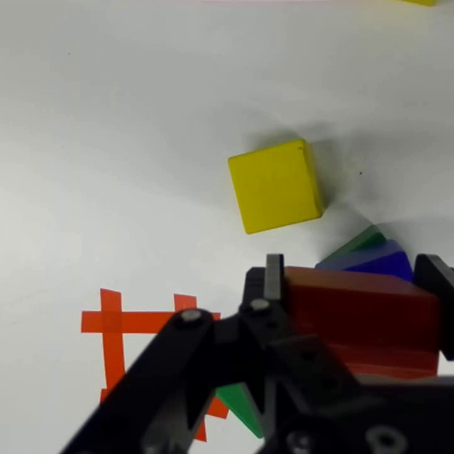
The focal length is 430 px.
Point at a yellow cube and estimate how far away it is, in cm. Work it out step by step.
Location: (273, 172)
Edge pixels: (236, 195), (315, 177)
Apparent size = sqrt((315 - 236)^2 + (195 - 177)^2) = 81 px
Actual size ≈ 5.0 cm
Distance from the camera = focal length * actual size / apparent size = 430 * 5.0 / 81 = 26.5 cm
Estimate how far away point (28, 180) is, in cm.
35.1
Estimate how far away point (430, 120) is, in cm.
28.9
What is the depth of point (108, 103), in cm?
33.1
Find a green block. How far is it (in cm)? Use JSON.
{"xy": [371, 238], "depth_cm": 25.7}
